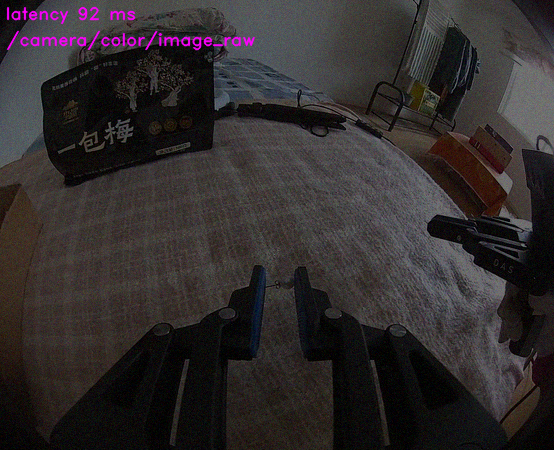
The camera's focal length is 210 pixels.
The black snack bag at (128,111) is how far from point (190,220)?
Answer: Just about 158 millimeters.
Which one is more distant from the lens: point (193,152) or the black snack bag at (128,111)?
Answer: My answer is point (193,152).
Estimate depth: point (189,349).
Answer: Roughly 62 millimeters from the viewpoint.
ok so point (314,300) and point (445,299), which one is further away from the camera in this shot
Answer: That would be point (445,299).
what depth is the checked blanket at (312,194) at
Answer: 237 millimeters from the camera.
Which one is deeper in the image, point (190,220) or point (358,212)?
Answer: Point (358,212) is the more distant one.
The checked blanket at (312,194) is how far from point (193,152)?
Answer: Close to 163 millimeters.
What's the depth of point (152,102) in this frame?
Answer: Its depth is about 191 millimeters.
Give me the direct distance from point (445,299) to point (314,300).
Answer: About 193 millimeters.
